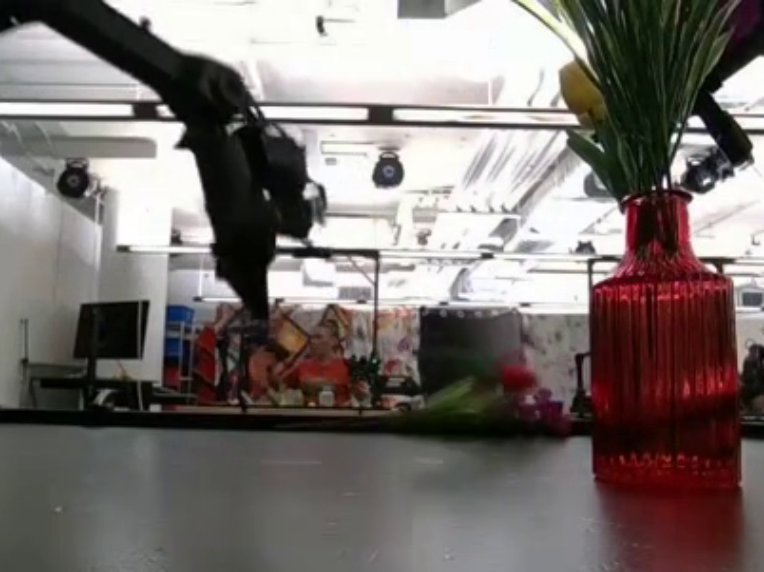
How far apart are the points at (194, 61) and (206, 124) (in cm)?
6.5
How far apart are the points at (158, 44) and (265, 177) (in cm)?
17.0
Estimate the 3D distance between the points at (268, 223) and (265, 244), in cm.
5.8
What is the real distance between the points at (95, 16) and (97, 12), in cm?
0.5
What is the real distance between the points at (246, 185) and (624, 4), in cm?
38.3
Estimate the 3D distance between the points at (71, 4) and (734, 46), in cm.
56.5
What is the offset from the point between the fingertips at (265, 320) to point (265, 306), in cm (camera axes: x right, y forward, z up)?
0.1, -0.5, 1.4
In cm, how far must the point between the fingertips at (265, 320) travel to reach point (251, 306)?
2.1
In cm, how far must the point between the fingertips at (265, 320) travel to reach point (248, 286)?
4.1
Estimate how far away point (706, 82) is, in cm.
51.3
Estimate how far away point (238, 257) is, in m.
0.63
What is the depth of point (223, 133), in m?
0.66
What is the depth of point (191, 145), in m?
0.66
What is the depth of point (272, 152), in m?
0.70
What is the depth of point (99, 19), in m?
0.57
